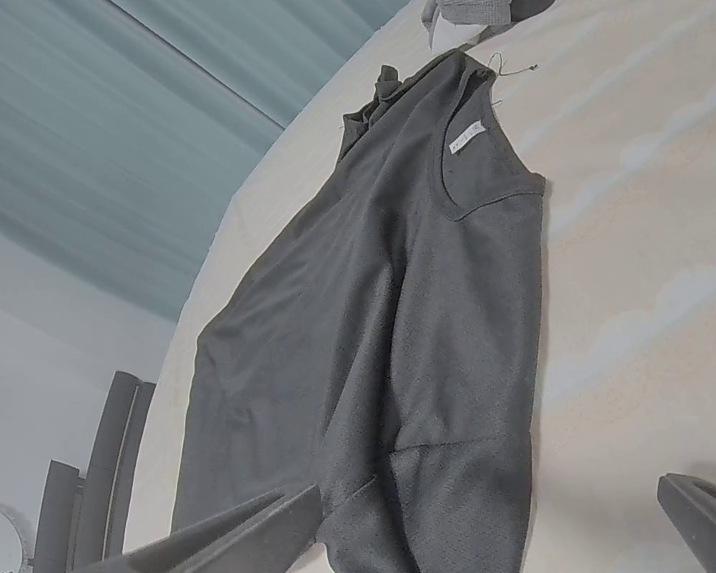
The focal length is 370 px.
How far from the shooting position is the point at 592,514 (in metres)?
0.09

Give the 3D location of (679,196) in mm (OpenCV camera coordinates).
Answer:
(129, -40, 112)

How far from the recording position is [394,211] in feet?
0.96

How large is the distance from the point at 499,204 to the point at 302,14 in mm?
1555

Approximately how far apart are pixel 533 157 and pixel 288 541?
22.2 cm

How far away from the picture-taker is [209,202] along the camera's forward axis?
76.89 inches

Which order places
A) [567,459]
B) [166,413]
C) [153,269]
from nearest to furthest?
1. [567,459]
2. [166,413]
3. [153,269]

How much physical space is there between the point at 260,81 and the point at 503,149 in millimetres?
1605

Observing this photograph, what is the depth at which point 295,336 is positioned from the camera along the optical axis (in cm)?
35.3

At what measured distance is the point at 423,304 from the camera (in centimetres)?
21.6

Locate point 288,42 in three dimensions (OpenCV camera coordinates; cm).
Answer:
(-33.6, -97.7, 140.7)

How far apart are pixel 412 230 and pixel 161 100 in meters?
1.78

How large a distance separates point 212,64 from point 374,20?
0.69 metres

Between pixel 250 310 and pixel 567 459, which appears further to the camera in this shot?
pixel 250 310

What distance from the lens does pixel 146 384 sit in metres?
2.26

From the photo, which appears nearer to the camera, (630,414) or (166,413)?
(630,414)

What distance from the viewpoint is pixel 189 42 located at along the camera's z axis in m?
1.39

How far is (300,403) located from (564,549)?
23.2 centimetres

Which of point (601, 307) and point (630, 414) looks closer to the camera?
point (630, 414)

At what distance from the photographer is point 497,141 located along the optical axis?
0.23m

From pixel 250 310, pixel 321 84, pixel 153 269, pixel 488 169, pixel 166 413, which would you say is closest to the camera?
pixel 488 169

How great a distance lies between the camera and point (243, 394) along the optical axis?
1.304 feet

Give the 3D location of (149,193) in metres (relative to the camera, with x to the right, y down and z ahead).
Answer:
(-1.107, -0.474, 1.902)
